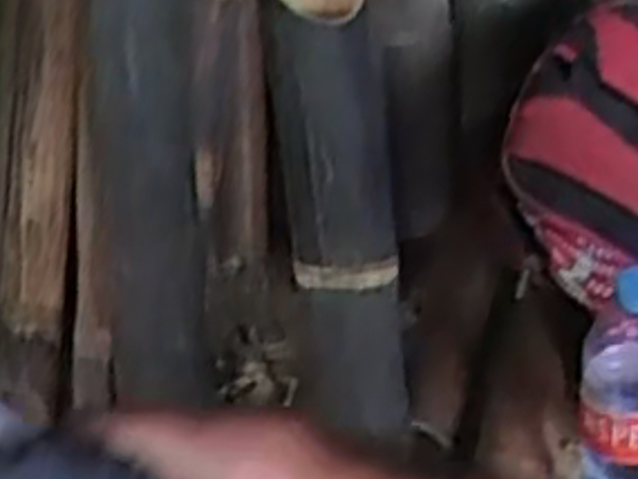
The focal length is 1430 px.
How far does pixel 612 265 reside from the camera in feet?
3.157

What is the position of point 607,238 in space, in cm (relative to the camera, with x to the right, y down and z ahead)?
(19.1, -0.1, 95.0)

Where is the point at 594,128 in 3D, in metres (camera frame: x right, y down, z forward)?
(0.195, -0.078, 1.020)

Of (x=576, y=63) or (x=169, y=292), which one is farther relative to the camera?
(x=576, y=63)

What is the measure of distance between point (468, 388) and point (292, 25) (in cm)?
35.6

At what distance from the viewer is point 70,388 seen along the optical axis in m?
1.105

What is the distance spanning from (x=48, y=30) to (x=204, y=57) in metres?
0.143

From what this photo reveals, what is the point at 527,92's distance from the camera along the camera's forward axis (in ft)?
3.388

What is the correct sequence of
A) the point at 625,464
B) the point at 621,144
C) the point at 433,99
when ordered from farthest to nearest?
the point at 433,99 → the point at 621,144 → the point at 625,464

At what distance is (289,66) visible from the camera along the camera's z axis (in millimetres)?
833

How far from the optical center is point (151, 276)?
0.912m

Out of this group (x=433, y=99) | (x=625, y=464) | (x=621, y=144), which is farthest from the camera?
(x=433, y=99)

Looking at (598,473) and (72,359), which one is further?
(72,359)

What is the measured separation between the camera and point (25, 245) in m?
1.111

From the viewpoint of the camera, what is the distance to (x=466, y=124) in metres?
1.221

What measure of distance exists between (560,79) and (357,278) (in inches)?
10.28

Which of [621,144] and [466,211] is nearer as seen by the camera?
[621,144]

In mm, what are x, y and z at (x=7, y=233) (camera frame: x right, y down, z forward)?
(-248, -4, 1139)

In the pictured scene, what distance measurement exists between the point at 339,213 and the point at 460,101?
385mm

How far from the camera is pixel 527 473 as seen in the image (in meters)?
1.027

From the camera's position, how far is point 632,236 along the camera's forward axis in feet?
3.165

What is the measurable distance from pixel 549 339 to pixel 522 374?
0.033 m

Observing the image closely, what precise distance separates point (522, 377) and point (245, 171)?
0.378 m
